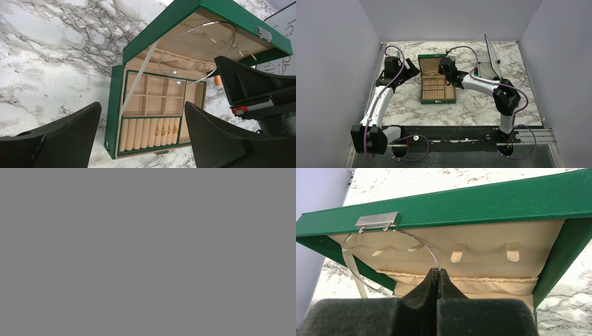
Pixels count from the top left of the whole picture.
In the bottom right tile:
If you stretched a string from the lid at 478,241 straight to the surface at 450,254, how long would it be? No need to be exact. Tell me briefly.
3 cm or so.
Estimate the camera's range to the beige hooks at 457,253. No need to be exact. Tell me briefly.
About 12 cm from the camera.
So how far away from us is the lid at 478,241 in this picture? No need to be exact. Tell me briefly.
Looks like 12 cm.
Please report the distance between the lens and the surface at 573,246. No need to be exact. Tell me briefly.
Around 8 cm.
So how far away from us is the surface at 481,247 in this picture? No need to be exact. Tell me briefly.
Estimated at 13 cm.
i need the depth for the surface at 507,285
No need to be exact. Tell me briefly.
Around 17 cm.
